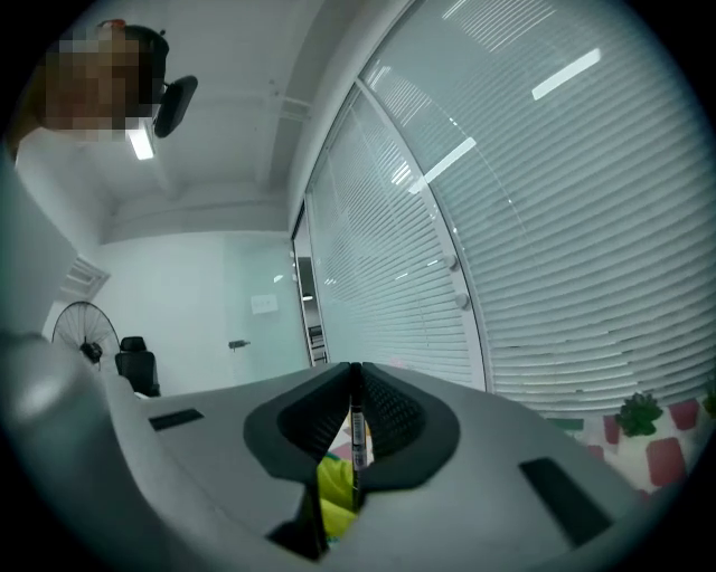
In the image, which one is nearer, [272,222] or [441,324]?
[441,324]

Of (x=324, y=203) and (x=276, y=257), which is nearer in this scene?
(x=324, y=203)

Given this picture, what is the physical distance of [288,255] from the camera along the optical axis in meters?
2.146

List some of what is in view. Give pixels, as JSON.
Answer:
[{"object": "black pen", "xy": [356, 430]}]

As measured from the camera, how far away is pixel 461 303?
352mm

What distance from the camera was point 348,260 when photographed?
87.6 cm

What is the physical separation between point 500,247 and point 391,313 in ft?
1.384

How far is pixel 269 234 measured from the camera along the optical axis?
2111 millimetres

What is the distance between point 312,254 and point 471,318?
127.0 centimetres

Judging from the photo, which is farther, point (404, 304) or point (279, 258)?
point (279, 258)

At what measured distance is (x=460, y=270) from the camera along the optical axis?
1.175 feet

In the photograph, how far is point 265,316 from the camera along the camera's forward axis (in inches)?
70.81

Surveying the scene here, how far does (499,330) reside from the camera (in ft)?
1.020

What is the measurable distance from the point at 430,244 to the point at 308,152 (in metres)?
1.566

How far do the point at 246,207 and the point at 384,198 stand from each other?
241.2cm

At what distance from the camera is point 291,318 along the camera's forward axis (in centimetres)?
194.4

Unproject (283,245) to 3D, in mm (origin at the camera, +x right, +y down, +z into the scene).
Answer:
(-1011, -504, 2155)

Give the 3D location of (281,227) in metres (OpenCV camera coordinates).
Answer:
(-1.100, -0.789, 2.237)
